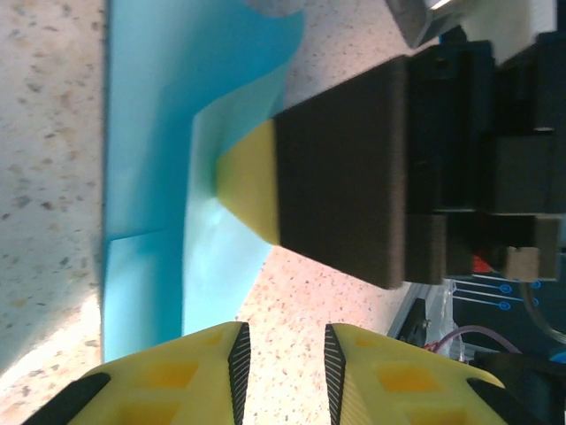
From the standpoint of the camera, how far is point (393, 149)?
0.083 m

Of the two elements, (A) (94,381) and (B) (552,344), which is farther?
(B) (552,344)

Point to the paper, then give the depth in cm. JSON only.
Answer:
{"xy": [149, 178], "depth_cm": 11.8}

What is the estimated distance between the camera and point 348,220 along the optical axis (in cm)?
8.9

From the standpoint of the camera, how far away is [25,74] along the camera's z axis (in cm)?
8.7

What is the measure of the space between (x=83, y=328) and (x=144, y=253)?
0.029 metres

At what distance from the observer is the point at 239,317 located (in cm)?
16.2

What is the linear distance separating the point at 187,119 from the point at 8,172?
6.0 centimetres

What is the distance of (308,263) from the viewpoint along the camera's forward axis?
21.0 centimetres

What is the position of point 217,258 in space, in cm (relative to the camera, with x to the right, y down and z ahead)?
(-2.8, 2.0, 14.7)

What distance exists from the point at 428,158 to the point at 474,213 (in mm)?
29

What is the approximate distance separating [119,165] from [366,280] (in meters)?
0.083

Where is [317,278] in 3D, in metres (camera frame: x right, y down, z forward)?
(0.022, 0.042, 0.221)

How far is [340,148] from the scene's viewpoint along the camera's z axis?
0.087 metres

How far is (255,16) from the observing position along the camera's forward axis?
0.156m

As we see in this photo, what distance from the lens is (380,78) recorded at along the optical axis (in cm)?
8.2

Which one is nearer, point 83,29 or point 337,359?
point 337,359
